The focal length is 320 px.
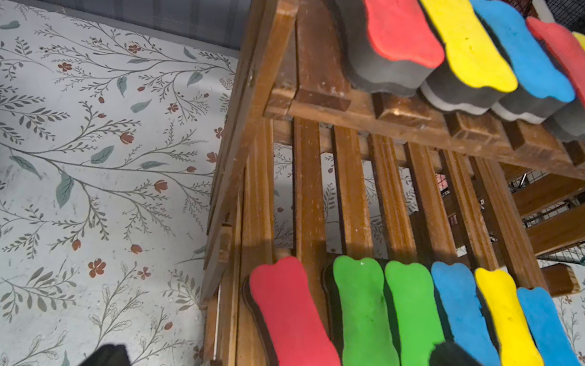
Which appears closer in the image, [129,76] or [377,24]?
[377,24]

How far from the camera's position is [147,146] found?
1.269 feet

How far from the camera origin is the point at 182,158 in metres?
0.40

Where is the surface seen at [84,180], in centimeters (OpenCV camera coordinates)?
(-23.2, -0.3, 34.3)

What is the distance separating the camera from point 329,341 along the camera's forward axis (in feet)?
0.65

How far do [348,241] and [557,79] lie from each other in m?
0.15

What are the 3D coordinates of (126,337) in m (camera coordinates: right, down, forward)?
(-0.156, 0.136, 0.294)

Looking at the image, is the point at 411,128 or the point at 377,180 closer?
the point at 411,128

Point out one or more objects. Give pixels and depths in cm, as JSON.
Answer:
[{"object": "red eraser", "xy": [291, 328], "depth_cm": 18.3}, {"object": "green eraser", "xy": [363, 318], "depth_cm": 20.1}]

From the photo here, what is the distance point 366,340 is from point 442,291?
0.07 m

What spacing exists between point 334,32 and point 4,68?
431 millimetres

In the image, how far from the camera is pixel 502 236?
0.994ft

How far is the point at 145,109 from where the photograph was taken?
40.8cm

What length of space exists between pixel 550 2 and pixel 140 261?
0.66m

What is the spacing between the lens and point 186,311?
1.054 ft

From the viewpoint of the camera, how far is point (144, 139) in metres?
0.39

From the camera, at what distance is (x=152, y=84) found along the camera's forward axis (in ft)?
1.41

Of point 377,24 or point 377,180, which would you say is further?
point 377,180
